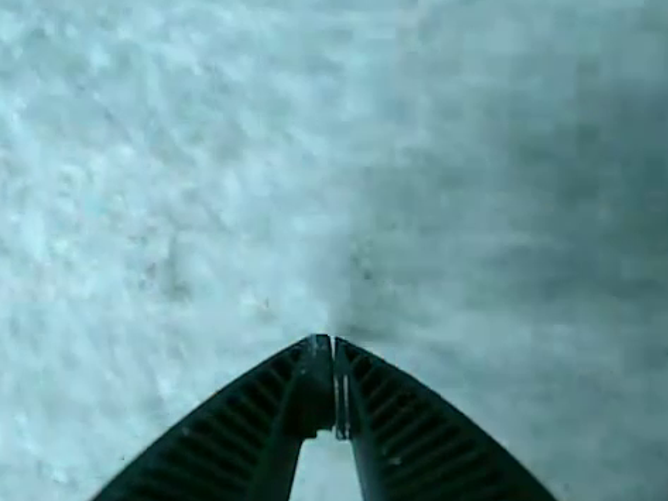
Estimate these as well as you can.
[request] Does the spot at pixel <322, 452> lie farther from the camera than the spot at pixel <366, 424>?
[reply] yep
[request] How far does the camera sit from the spot at pixel <475, 432>? Use a full sentence.
[reply] The distance between the camera and the spot at pixel <475, 432> comes out to 9.9 centimetres.
[request] Estimate depth: the spot at pixel <526, 295>. Use a full sentence.
[reply] In this image, the depth of the spot at pixel <526, 295> is roughly 12.0 centimetres.
[request] Work out how far the spot at pixel <475, 432> is from the spot at pixel <322, 452>. Use a full sentence.
[reply] The distance from the spot at pixel <475, 432> to the spot at pixel <322, 452> is 5.8 centimetres.
[request] What distance separates the spot at pixel <653, 161> from the camera? Use a full sentence.
[reply] The picture puts the spot at pixel <653, 161> at a depth of 10.4 centimetres.
